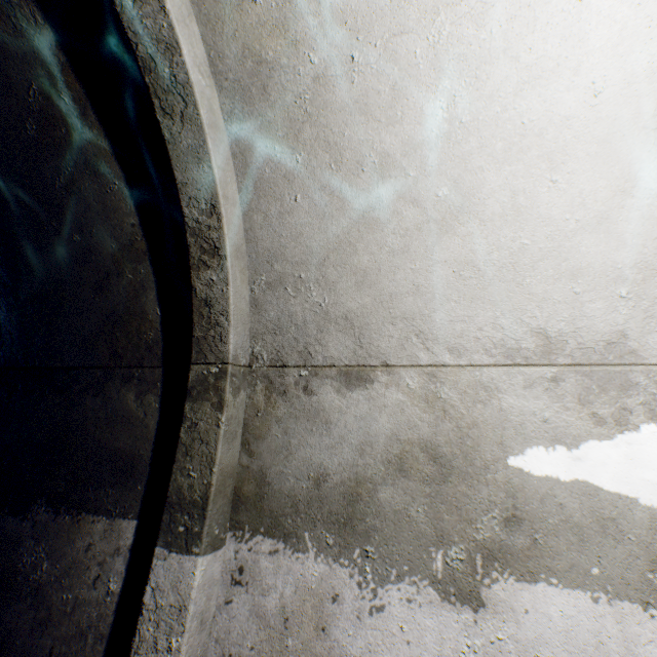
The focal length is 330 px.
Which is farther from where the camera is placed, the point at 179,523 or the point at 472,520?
the point at 179,523

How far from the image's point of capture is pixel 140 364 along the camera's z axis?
227 cm

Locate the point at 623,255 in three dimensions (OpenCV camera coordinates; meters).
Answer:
(1.45, -0.36, 1.62)

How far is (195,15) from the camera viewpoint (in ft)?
5.38

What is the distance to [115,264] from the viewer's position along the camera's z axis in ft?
7.67

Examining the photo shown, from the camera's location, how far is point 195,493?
168cm

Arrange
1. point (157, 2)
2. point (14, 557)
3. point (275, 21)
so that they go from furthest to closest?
point (14, 557)
point (275, 21)
point (157, 2)

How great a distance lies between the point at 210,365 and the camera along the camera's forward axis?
189 centimetres

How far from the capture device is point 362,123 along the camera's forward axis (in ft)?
5.72

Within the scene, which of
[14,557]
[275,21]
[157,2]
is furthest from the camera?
[14,557]

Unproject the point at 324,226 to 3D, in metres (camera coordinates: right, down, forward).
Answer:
(-0.02, -0.60, 1.94)

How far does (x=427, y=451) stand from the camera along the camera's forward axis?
1689mm

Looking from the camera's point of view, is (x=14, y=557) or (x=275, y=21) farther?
(x=14, y=557)

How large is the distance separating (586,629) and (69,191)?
3.67 m

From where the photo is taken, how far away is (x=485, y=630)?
138 centimetres

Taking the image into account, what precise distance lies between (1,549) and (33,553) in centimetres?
26

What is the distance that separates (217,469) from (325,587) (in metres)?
0.77

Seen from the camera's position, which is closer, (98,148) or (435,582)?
(435,582)

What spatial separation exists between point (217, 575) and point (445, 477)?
1.26 meters

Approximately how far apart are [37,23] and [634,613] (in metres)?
3.96

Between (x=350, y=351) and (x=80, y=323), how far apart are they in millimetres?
2045

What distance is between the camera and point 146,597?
60.7 inches

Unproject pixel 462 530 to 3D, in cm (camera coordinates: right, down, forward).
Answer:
(63, 94, 154)
